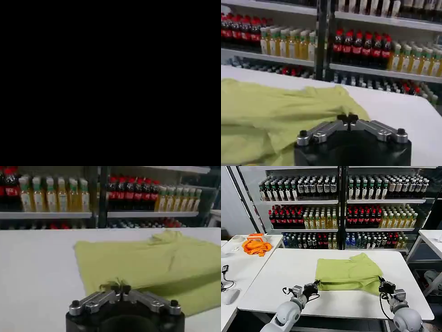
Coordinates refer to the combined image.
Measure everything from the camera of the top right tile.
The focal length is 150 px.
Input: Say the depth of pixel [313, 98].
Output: 48.5 cm
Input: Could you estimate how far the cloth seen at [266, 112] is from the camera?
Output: 39.1 cm
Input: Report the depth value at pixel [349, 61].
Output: 112.0 cm
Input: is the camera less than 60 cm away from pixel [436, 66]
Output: no
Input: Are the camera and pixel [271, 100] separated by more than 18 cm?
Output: yes
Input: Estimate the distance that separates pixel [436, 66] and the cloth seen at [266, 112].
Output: 112.6 cm
